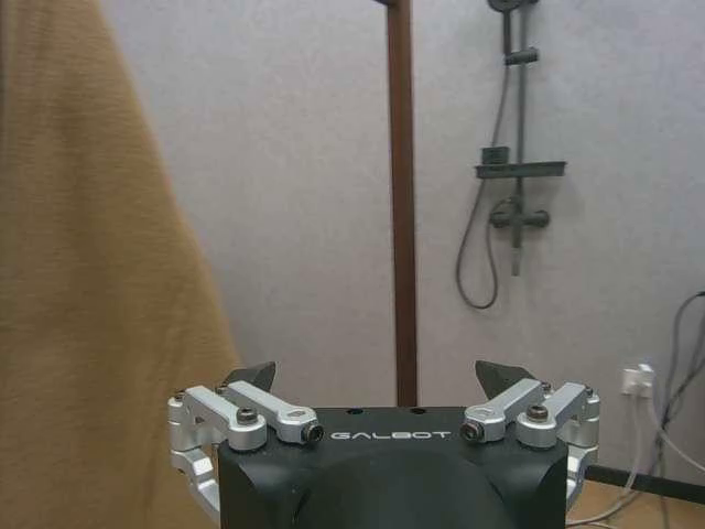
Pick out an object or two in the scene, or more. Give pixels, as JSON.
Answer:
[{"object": "post", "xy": [402, 198]}]

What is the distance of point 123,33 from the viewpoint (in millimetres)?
1729

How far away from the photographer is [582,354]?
1244mm

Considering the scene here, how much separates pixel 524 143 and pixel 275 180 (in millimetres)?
916

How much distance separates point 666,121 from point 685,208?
10.08 inches

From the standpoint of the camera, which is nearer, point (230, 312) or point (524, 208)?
point (524, 208)

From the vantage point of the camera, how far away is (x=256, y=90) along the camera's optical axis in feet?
5.057

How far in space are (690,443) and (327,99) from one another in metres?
1.640

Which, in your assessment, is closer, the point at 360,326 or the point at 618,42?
the point at 618,42

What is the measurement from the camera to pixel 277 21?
1.471 metres

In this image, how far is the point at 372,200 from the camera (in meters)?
1.429

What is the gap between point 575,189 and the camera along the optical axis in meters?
1.195

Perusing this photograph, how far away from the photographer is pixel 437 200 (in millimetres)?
1348

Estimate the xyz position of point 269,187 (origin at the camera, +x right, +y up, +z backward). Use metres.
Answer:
(-0.297, 0.319, -1.575)

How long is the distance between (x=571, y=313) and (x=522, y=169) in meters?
0.495

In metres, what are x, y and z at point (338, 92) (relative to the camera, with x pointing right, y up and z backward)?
(-0.012, 0.644, -1.423)

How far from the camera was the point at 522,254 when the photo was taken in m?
1.274
